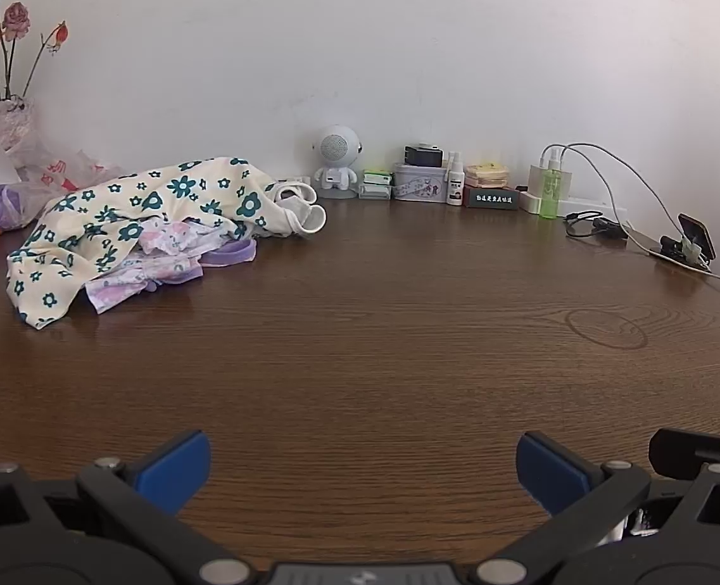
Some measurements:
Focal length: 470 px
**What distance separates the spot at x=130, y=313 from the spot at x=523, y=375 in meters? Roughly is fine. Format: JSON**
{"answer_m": 0.31}

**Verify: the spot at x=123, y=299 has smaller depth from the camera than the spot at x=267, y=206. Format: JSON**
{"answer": true}

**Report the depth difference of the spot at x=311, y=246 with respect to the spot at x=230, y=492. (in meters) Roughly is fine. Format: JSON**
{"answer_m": 0.35}

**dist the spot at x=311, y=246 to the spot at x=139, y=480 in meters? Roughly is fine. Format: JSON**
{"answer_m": 0.46}

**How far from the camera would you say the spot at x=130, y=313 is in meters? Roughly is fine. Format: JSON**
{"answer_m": 0.36}

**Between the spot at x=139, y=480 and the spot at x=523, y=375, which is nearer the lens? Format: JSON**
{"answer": "spot at x=139, y=480"}

